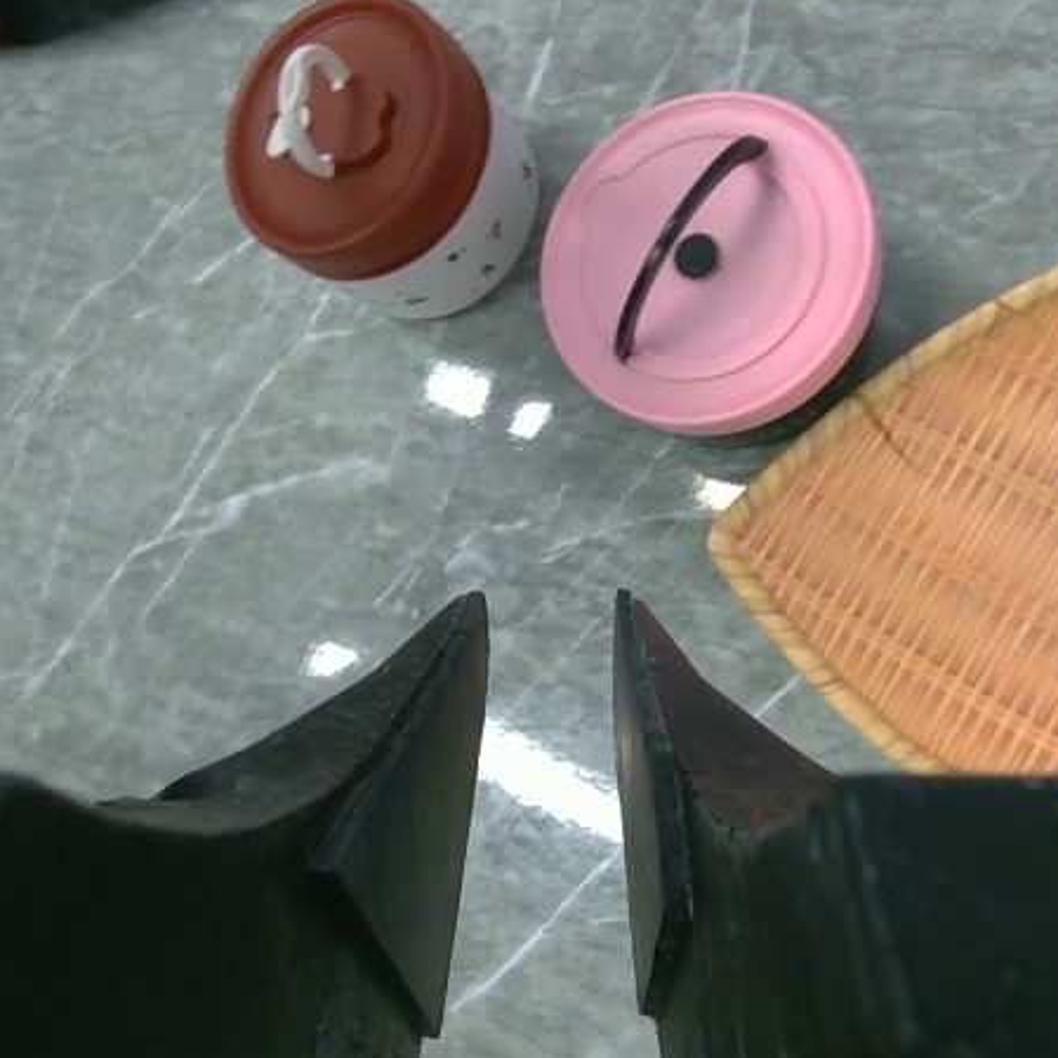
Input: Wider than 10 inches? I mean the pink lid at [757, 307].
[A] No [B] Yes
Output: A
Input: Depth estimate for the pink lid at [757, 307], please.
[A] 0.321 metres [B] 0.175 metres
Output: A
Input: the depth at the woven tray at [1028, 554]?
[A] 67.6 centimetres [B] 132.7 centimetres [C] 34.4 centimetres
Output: C
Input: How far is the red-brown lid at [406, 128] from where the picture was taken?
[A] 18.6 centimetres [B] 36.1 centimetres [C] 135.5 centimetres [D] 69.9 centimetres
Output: B
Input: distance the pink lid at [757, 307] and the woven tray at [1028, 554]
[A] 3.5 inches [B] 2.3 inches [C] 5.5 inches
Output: C
